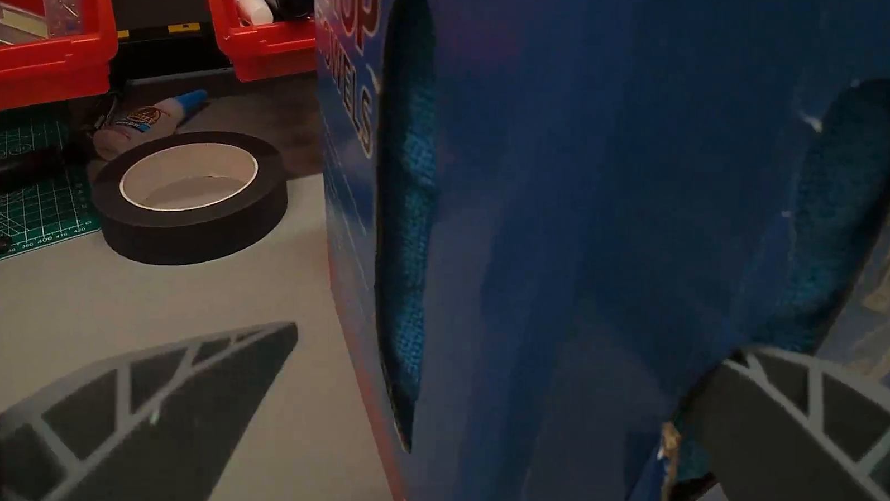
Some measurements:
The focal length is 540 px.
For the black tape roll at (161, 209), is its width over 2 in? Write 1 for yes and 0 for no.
1
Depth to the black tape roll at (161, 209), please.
0.281 m
